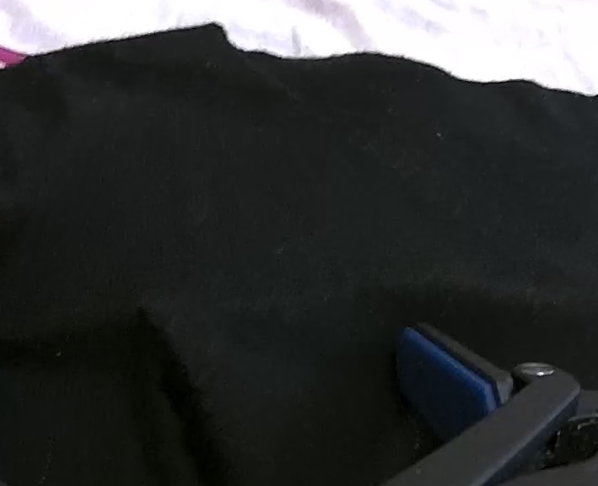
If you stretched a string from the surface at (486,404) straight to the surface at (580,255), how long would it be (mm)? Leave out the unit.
119

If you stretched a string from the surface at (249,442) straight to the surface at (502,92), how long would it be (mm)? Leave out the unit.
203

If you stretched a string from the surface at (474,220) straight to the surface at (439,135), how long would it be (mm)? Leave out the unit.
45

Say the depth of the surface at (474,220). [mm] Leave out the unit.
201

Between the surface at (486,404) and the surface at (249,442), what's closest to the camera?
surface at (486,404)

